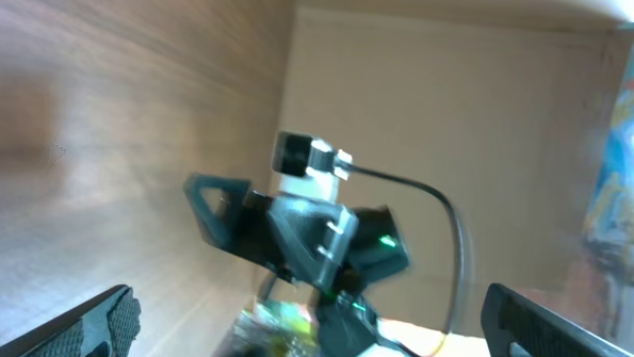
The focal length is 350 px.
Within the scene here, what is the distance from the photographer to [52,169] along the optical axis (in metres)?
0.252

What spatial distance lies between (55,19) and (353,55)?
2.230ft

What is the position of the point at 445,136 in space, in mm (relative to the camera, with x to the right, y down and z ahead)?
(297, -96, 803)

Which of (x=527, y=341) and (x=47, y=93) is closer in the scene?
(x=527, y=341)

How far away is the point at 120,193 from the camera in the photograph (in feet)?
1.092

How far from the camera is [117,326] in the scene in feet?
0.280

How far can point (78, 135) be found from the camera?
271mm

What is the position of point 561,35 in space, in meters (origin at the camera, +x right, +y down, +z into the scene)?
(0.522, -0.306, 0.745)

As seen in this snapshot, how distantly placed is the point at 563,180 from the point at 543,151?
76 mm

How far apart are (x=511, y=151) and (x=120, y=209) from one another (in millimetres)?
774

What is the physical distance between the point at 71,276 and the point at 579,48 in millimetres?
959

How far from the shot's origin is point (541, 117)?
76.0cm

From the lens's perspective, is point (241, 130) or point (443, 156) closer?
point (241, 130)

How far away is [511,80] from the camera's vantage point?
76.7 cm

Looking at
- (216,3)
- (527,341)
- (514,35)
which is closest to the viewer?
(527,341)

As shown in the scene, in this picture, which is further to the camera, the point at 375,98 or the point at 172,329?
the point at 375,98

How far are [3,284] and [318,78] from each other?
737 mm

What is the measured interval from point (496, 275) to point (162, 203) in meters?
0.755

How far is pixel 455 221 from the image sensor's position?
32.12 inches

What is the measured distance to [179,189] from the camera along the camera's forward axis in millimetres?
444

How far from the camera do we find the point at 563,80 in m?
0.748

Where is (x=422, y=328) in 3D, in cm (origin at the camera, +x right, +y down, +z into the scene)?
(26.0, 37.1, 85.3)

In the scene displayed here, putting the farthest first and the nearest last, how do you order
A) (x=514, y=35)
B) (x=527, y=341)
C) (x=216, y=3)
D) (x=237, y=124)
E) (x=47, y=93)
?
1. (x=514, y=35)
2. (x=237, y=124)
3. (x=216, y=3)
4. (x=47, y=93)
5. (x=527, y=341)
